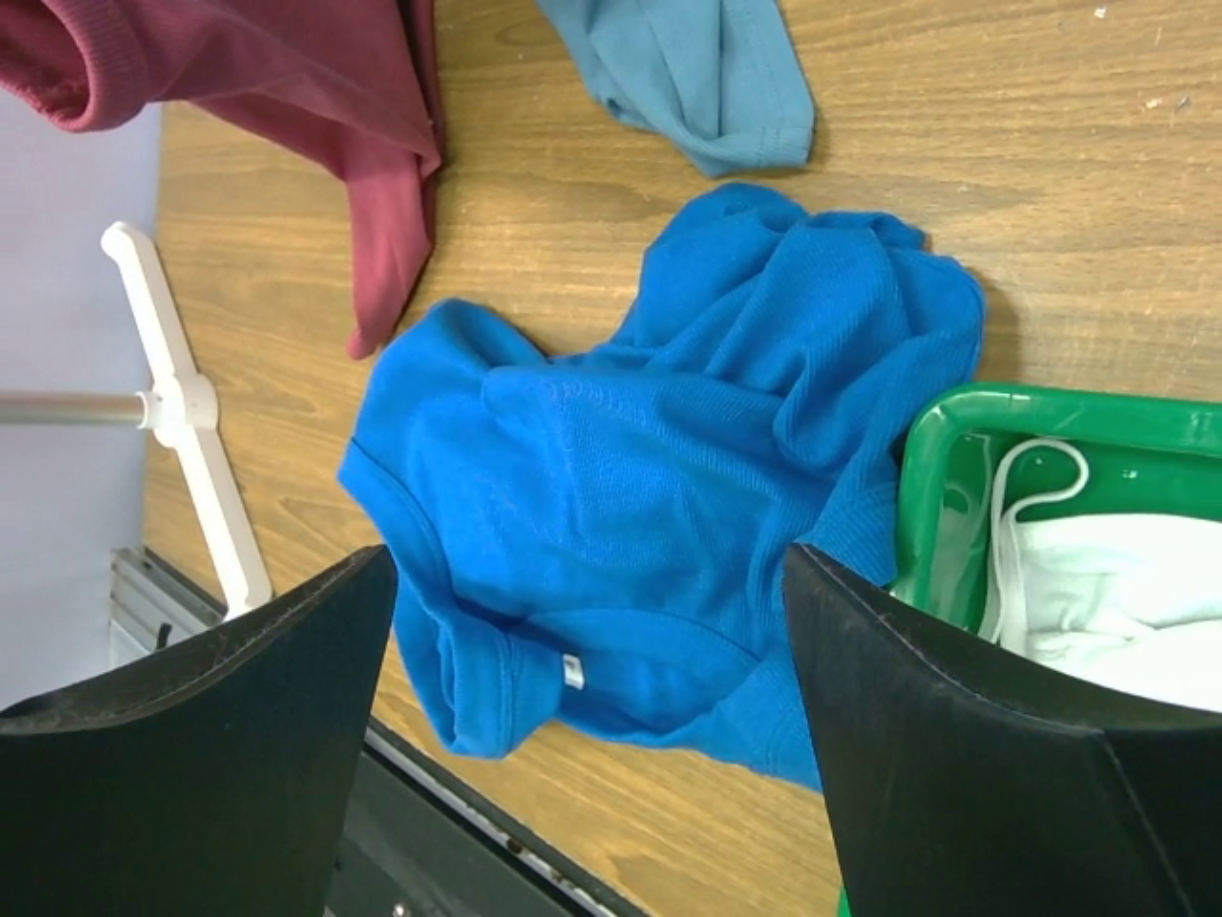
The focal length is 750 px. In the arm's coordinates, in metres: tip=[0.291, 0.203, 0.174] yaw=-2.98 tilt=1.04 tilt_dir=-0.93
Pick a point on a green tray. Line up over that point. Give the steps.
Green tray: pixel (1173, 472)
Going straight down, the gripper lands at: (819, 522)
Offset right in the image ≈ 0.091 m
Offset up in the image ≈ 0.016 m
Image right, in the arm's axes = (cos(yaw), sin(yaw)) = (cos(-2.98), sin(-2.98)) = (-0.987, -0.161)
Image up, in the arm's axes = (-sin(yaw), cos(yaw)) = (0.161, -0.987)
Move = offset right × image right + offset up × image up = 0.091 × (-0.987, -0.161) + 0.016 × (0.161, -0.987) = (-0.087, -0.030) m
Target = tip + move = (0.291, 0.203) + (-0.087, -0.030) = (0.204, 0.173) m
Distance to move = √((-0.087)² + (-0.030)²) = 0.092 m
Lined up before moving (within 0.02 m)? 0.092 ≥ 0.02, so no
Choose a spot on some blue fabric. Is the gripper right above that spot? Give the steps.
Blue fabric: pixel (600, 505)
Going straight down, the gripper lands at: (819, 522)
Offset right in the image ≈ -0.090 m
Offset up in the image ≈ 0.003 m
Image right, in the arm's axes = (cos(yaw), sin(yaw)) = (cos(-2.98), sin(-2.98)) = (-0.987, -0.161)
Image up, in the arm's axes = (-sin(yaw), cos(yaw)) = (0.161, -0.987)
Move = offset right × image right + offset up × image up = -0.090 × (-0.987, -0.161) + 0.003 × (0.161, -0.987) = (0.089, 0.012) m
Target = tip + move = (0.291, 0.203) + (0.089, 0.012) = (0.380, 0.215) m
Distance to move = √(0.089² + 0.012²) = 0.090 m
Lined up (within 0.02 m)? 0.090 ≥ 0.02, so no
